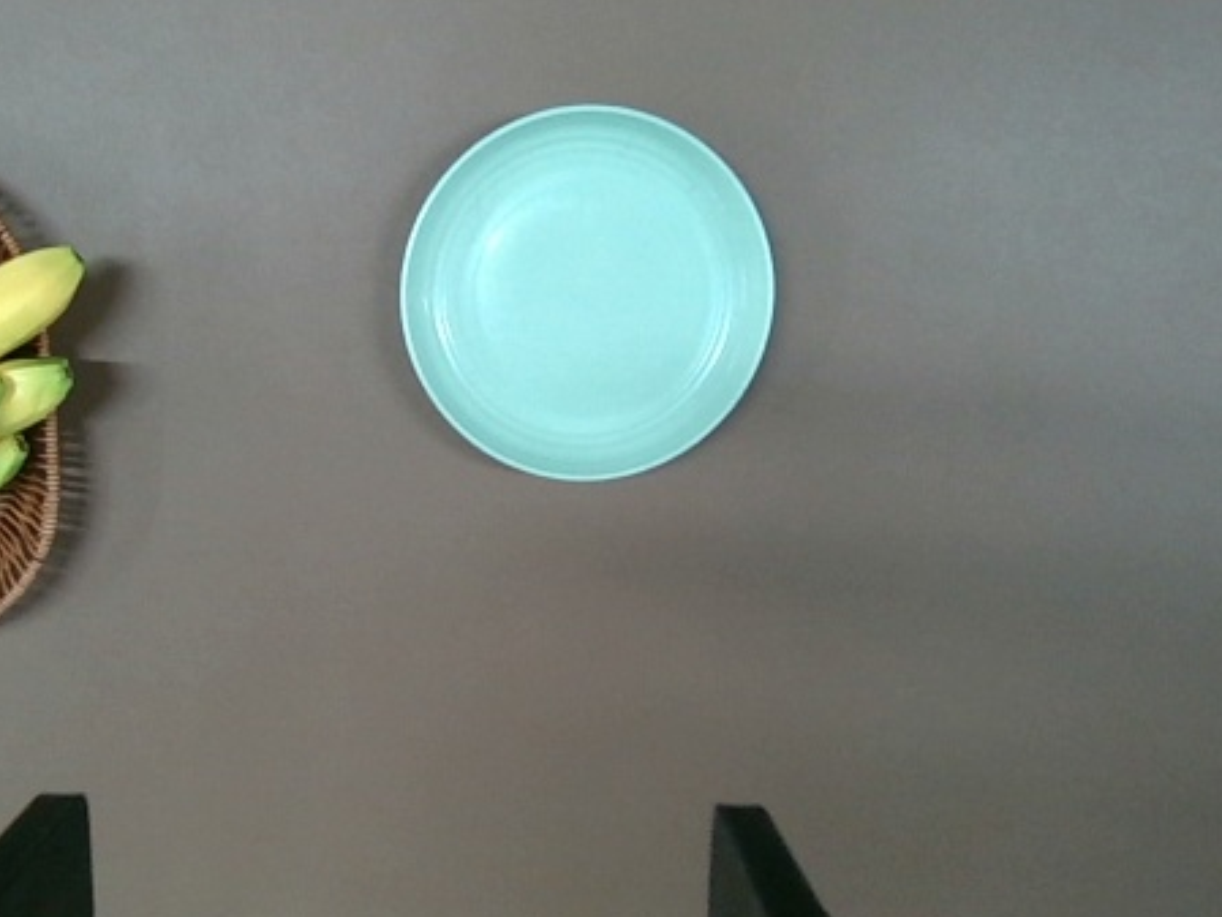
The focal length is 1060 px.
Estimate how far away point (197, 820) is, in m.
0.661
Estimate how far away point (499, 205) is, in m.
0.574
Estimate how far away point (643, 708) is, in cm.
63.7
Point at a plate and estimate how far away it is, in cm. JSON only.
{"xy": [589, 265], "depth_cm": 58.0}
